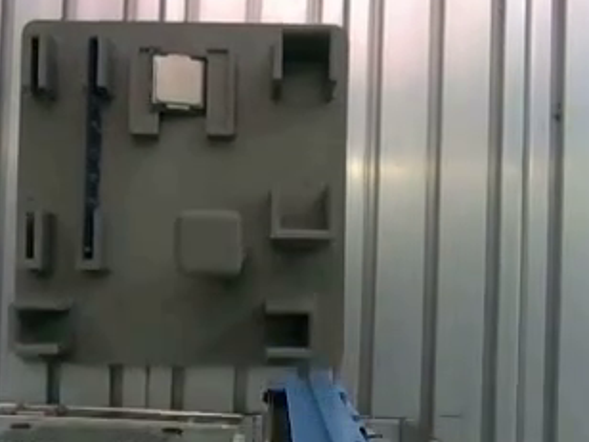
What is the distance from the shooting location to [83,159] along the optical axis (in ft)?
1.577

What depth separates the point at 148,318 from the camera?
0.473 m

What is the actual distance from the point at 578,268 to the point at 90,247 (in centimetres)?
31.0

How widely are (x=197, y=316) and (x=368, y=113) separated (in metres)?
0.171

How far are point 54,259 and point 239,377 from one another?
13.9 centimetres

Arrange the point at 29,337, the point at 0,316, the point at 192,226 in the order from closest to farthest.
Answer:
the point at 192,226 → the point at 29,337 → the point at 0,316

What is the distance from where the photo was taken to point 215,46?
48.4 centimetres

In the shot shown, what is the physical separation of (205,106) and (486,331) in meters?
0.231

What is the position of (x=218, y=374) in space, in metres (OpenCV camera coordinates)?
(-0.048, 0.098, 0.480)

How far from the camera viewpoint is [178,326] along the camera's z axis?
1.556ft

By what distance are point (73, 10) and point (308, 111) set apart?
0.552 feet

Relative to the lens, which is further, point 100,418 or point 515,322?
point 515,322

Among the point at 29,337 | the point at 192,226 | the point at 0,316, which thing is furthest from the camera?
the point at 0,316

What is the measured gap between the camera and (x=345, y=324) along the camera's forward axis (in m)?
0.488

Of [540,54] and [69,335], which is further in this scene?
[540,54]

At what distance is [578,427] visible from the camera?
0.486m

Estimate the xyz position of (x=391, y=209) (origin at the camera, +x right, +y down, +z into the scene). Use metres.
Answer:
(0.062, -0.007, 0.495)

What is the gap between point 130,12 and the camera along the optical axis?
50.1 cm

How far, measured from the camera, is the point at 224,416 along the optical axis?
467 mm

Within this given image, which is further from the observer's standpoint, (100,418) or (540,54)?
(540,54)

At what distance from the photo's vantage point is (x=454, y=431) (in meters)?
0.484

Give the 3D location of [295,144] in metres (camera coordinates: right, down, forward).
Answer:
(0.000, -0.048, 0.486)

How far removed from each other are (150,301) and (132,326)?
19 mm
